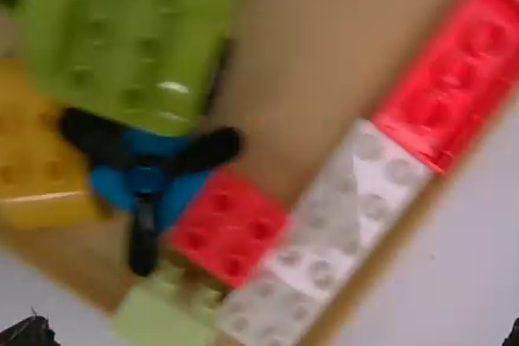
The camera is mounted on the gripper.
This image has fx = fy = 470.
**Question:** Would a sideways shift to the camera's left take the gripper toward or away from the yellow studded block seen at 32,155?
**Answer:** Toward

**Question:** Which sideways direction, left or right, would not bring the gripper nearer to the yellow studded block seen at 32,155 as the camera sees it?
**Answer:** Right

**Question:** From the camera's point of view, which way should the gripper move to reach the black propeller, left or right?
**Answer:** Left

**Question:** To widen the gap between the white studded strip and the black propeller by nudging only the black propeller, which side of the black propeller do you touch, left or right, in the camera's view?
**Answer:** Right

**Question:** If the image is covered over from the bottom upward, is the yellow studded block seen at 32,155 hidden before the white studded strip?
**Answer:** No

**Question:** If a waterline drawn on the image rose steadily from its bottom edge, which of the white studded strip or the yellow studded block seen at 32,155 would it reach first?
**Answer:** The white studded strip

